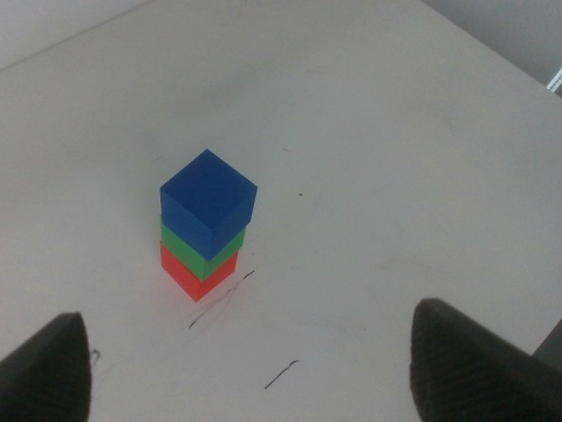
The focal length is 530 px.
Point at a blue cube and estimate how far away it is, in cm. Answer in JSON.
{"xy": [208, 194], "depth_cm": 38.8}
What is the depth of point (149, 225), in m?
0.53
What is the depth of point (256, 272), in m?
0.51
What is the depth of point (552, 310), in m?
0.50
